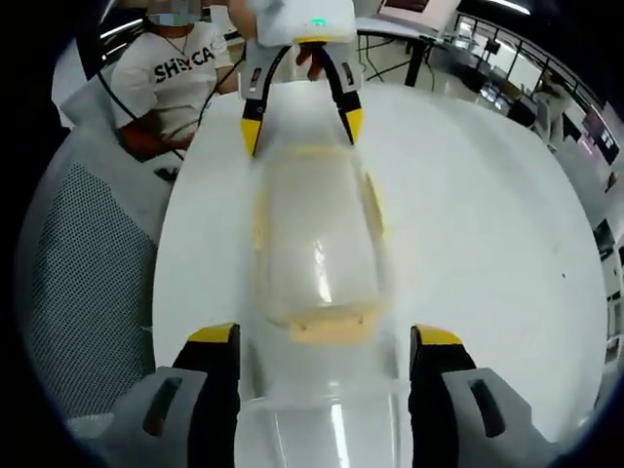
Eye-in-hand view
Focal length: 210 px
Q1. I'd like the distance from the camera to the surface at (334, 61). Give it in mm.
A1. 143 mm

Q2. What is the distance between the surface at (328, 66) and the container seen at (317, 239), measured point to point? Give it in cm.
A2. 17.2 cm

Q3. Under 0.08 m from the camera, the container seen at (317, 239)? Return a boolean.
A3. false

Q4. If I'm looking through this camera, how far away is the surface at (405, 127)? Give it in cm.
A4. 26.8 cm

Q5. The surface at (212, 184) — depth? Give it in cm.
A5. 21.1 cm

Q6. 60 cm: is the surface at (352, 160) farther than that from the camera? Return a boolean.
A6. false

